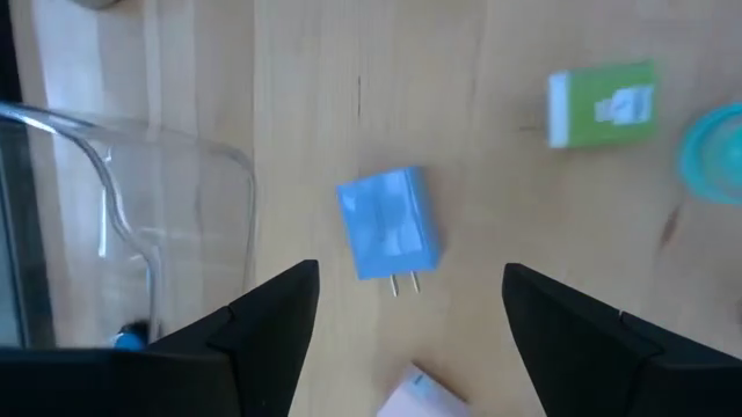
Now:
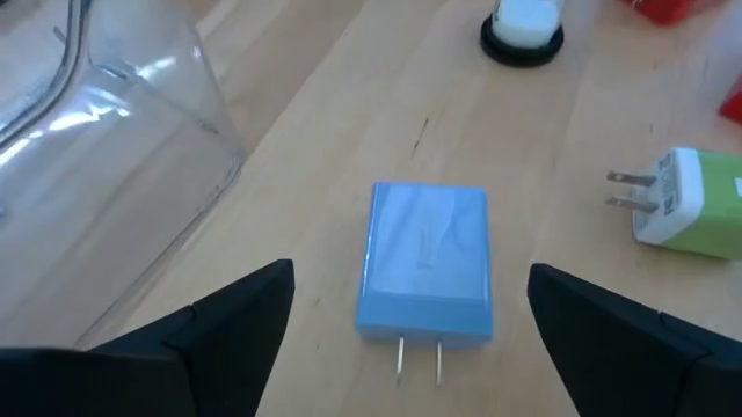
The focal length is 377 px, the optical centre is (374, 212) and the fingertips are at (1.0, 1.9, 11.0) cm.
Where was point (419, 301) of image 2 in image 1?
[389, 257]
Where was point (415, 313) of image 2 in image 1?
[390, 264]
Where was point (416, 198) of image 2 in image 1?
[363, 193]
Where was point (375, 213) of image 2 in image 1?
[343, 212]
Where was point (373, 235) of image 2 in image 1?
[348, 228]
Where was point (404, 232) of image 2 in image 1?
[364, 219]
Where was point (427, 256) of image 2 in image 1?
[383, 230]
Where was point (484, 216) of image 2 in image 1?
[409, 191]
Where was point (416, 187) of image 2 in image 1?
[360, 183]
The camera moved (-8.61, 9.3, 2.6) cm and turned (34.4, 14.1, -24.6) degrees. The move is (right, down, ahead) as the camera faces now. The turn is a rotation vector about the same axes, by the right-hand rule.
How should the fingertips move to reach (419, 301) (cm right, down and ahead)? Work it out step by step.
In image 1: (389, 257)
Lens distortion: small
Without the rotation = (389, 257) rotated by (-34.4, -14.1, 24.6) degrees = (195, 520)
Disparity in x = 195 − 419 = -224 px
Pixels from centre = 195 − 374 = -179 px
Depth = (focal length × move right − pixels from centre × move ahead) / disparity = (377 × (-8.61) − (-179) × 2.6) / (-224) = (-3245.97 − (-465.4)) / (-224) = -2780.57 / (-224) = 12.4 cm
Right of the camera = (x − centre x) × depth / focal length = (419 − 374) × 12.4 / 377 = 1.5 cm
Down from the camera = (y − centre y) × depth / focal length = (301 − 212) × 12.4 / 377 = 2.9 cm
Offset = (right, down, depth) − fingertips = (1.5, 2.9, 12.4) − (1.0, 1.9, 11.0) = (0.5, 1.0, 1.4) cm
Would the fingertips close on that exact spot? maybe
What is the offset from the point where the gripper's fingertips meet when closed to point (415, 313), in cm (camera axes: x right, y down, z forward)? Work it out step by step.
In image 1: (390, 264)
Lens distortion: small
Without the rotation = (390, 264) rotated by (-34.4, -14.1, 24.6) degrees = (191, 532)
Disparity in x = 191 − 415 = -224 px
Pixels from centre = 191 − 374 = -183 px
Depth = (focal length × move right − pixels from centre × move ahead) / disparity = (377 × (-8.61) − (-183) × 2.6) / (-224) = (-3245.97 − (-475.8)) / (-224) = -2770.17 / (-224) = 12.4 cm
Right of the camera = (x − centre x) × depth / focal length = (415 − 374) × 12.4 / 377 = 1.3 cm
Down from the camera = (y − centre y) × depth / focal length = (313 − 212) × 12.4 / 377 = 3.3 cm
Offset = (right, down, depth) − fingertips = (1.3, 3.3, 12.4) − (1.0, 1.9, 11.0) = (0.3, 1.4, 1.4) cm
Would the fingertips close on that exact spot? no
